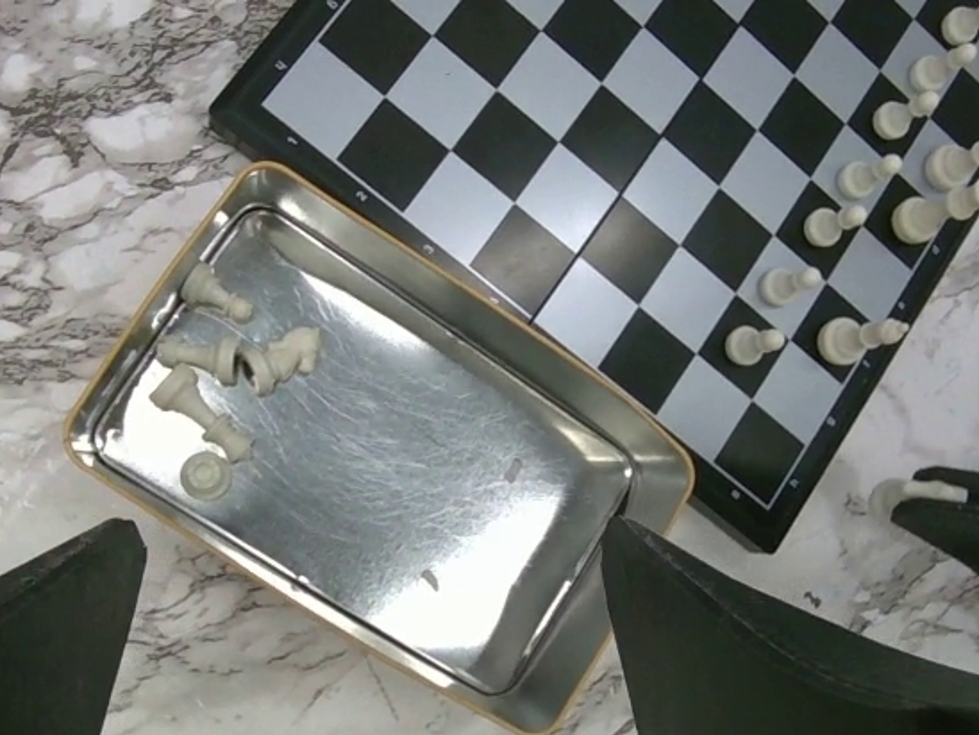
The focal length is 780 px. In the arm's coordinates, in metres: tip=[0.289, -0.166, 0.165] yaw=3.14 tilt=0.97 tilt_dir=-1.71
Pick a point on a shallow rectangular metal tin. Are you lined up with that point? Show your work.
Shallow rectangular metal tin: at (454, 455)
Going straight down, the gripper lands at: (308, 519)
Error right in the picture ≈ 0.057 m
Error up in the picture ≈ 0.025 m
Picture right, in the arm's axes = (cos(yaw), sin(yaw)) = (cos(3.14), sin(3.14)) = (-1.000, 0.002)
Picture up, in the arm's axes = (-sin(yaw), cos(yaw)) = (-0.002, -1.000)
Move = error right * picture right + error up * picture up = 0.057 * (-1.000, 0.002) + 0.025 * (-0.002, -1.000) = (-0.057, -0.025) m
New position = tip + move = (0.289, -0.166) + (-0.057, -0.025) = (0.232, -0.191) m
Length of the move = sqrt((-0.057)^2 + (-0.025)^2) = 0.062 m
Lined up (within 0.02 m)? 0.062 >= 0.02, so no
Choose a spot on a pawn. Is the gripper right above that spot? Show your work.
Pawn: at (897, 115)
Going straight down, the gripper lands at: (308, 519)
Error right in the picture ≈ 0.249 m
Error up in the picture ≈ 0.171 m
Picture right, in the arm's axes = (cos(yaw), sin(yaw)) = (cos(3.14), sin(3.14)) = (-1.000, 0.002)
Picture up, in the arm's axes = (-sin(yaw), cos(yaw)) = (-0.002, -1.000)
Move = error right * picture right + error up * picture up = 0.249 * (-1.000, 0.002) + 0.171 * (-0.002, -1.000) = (-0.249, -0.171) m
New position = tip + move = (0.289, -0.166) + (-0.249, -0.171) = (0.040, -0.337) m
Length of the move = sqrt((-0.249)^2 + (-0.171)^2) = 0.302 m
Lined up (within 0.02 m)? 0.302 >= 0.02, so no
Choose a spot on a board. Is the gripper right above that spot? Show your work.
Board: at (597, 147)
Going straight down, the gripper lands at: (308, 519)
Error right in the picture ≈ 0.111 m
Error up in the picture ≈ 0.146 m
Picture right, in the arm's axes = (cos(yaw), sin(yaw)) = (cos(3.14), sin(3.14)) = (-1.000, 0.002)
Picture up, in the arm's axes = (-sin(yaw), cos(yaw)) = (-0.002, -1.000)
Move = error right * picture right + error up * picture up = 0.111 * (-1.000, 0.002) + 0.146 * (-0.002, -1.000) = (-0.111, -0.146) m
New position = tip + move = (0.289, -0.166) + (-0.111, -0.146) = (0.178, -0.312) m
Length of the move = sqrt((-0.111)^2 + (-0.146)^2) = 0.183 m
Lined up (within 0.02 m)? 0.183 >= 0.02, so no
